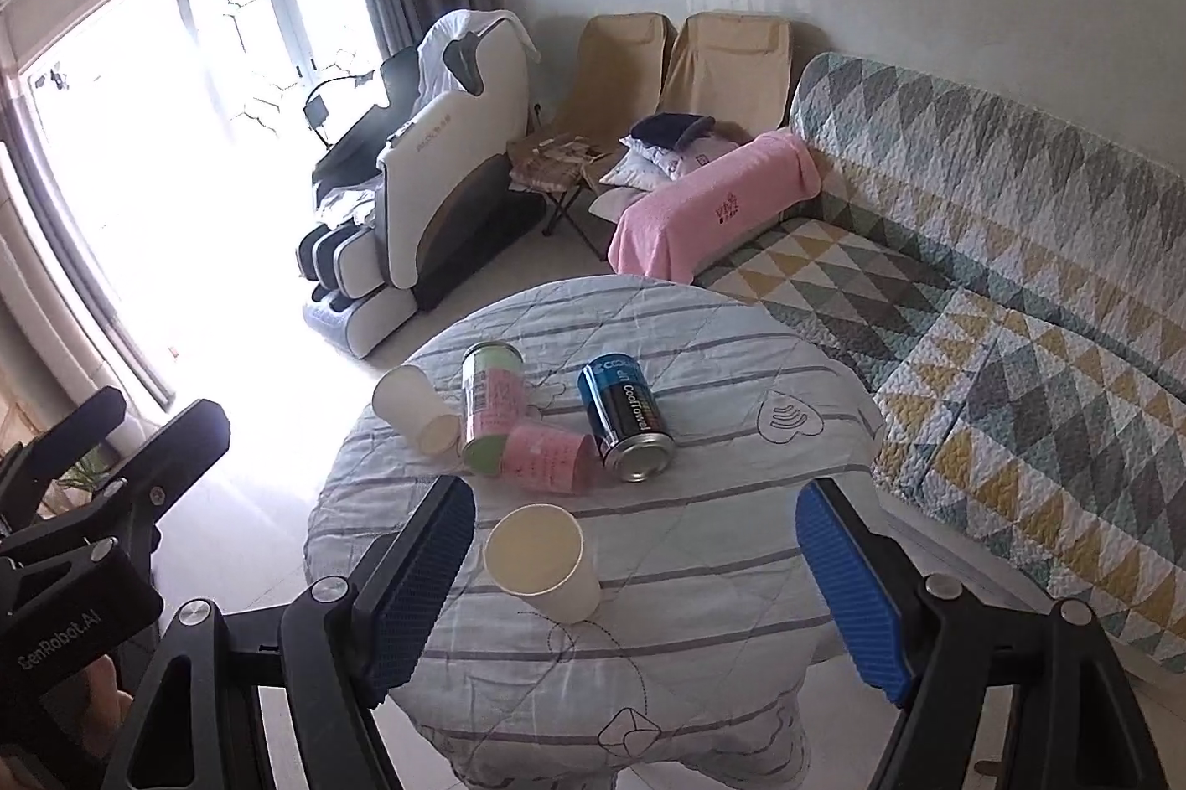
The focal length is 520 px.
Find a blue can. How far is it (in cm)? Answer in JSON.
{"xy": [626, 420], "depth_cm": 42.9}
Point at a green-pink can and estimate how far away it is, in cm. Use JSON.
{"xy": [489, 407], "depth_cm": 46.1}
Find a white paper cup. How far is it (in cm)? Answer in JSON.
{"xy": [544, 560], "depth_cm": 35.0}
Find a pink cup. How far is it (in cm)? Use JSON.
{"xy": [551, 457], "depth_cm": 42.5}
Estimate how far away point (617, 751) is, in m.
0.289
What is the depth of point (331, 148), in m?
1.832
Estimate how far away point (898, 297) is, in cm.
107.3
